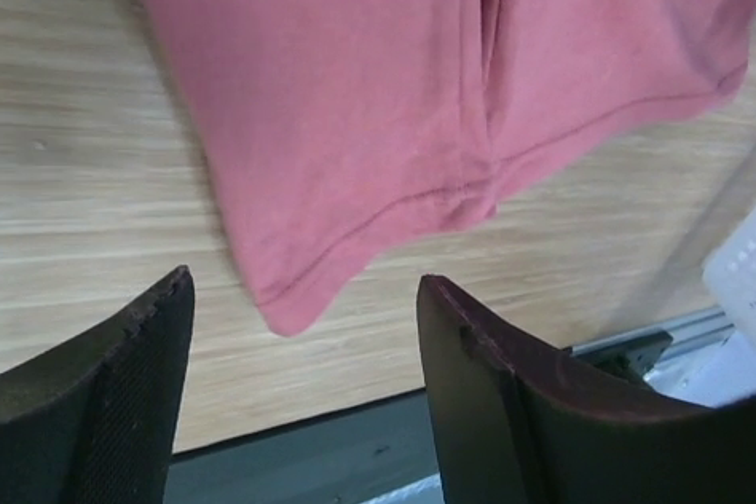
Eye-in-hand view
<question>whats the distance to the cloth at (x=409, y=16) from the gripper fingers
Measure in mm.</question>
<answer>94 millimetres</answer>
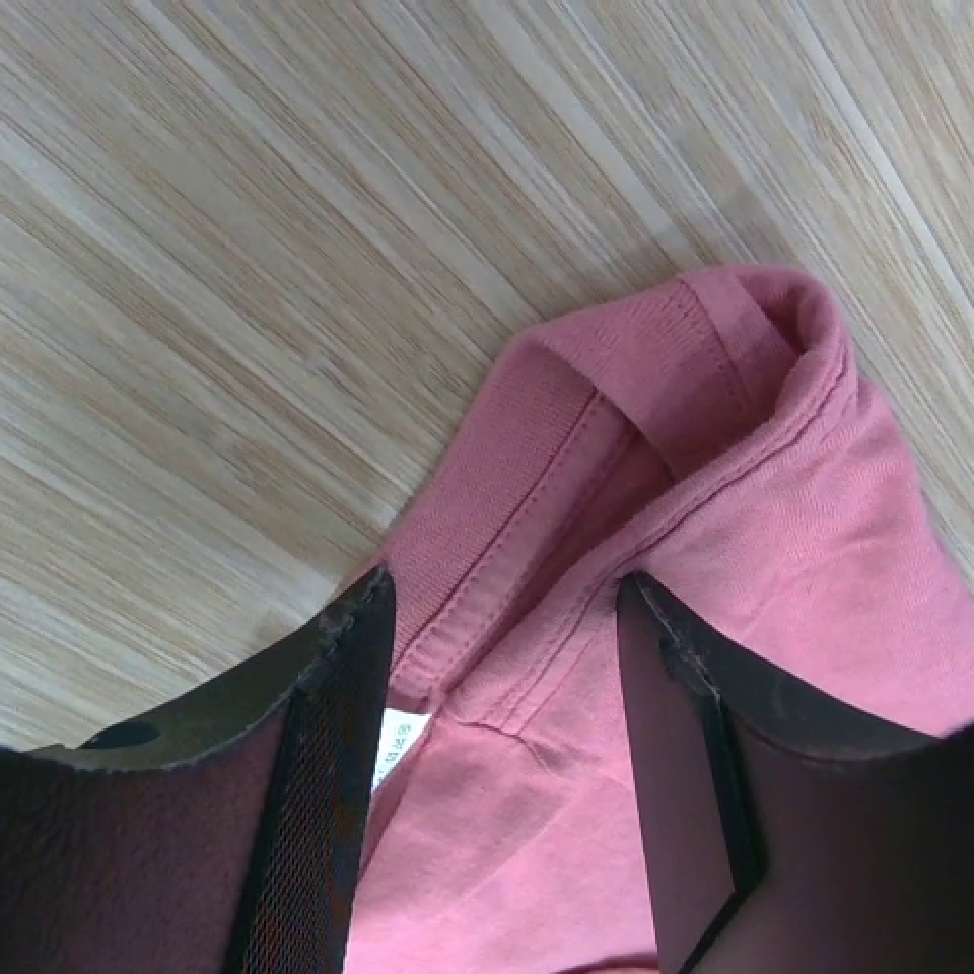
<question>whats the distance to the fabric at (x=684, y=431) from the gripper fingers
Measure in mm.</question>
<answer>43 millimetres</answer>
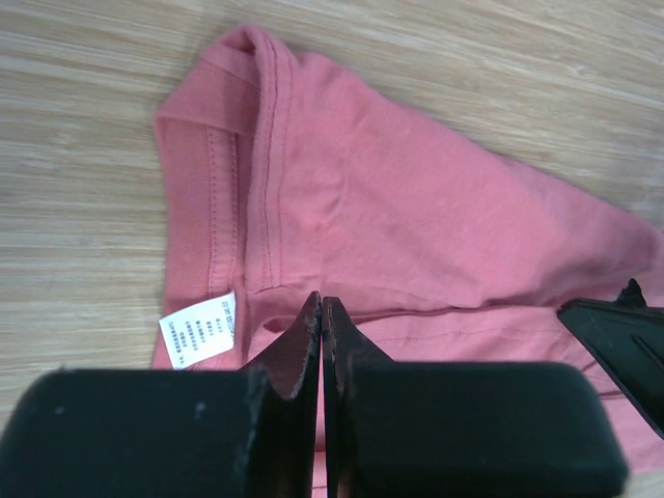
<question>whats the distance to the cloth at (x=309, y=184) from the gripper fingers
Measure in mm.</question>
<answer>50 millimetres</answer>
